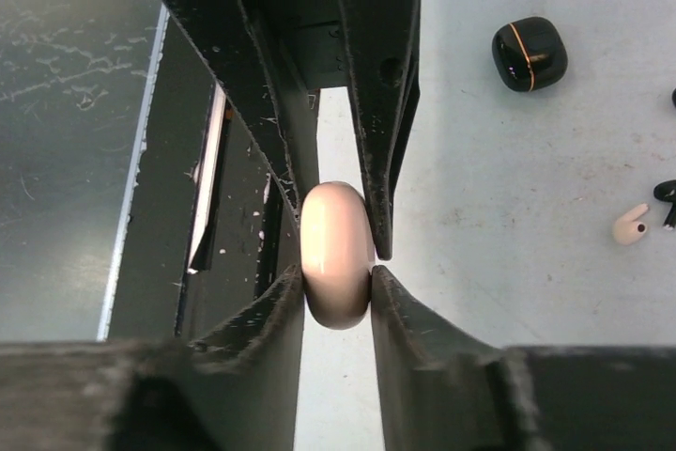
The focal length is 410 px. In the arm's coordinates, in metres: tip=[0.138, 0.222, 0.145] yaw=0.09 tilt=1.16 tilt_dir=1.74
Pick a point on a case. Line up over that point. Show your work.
Case: pixel (335, 241)
Where the gripper would land: (376, 304)
Error right in the image ≈ 0.004 m
Error up in the image ≈ 0.008 m
Image right, in the arm's axes = (cos(yaw), sin(yaw)) = (cos(0.09), sin(0.09)) = (0.996, 0.090)
Image up, in the arm's axes = (-sin(yaw), cos(yaw)) = (-0.090, 0.996)
Move = error right × image right + error up × image up = 0.004 × (0.996, 0.090) + 0.008 × (-0.090, 0.996) = (0.003, 0.008) m
Target = tip + move = (0.138, 0.222) + (0.003, 0.008) = (0.141, 0.230) m
Distance to move = √(0.003² + 0.008²) = 0.009 m
Lined up before moving (within 0.02 m)? 0.009 < 0.02, so yes
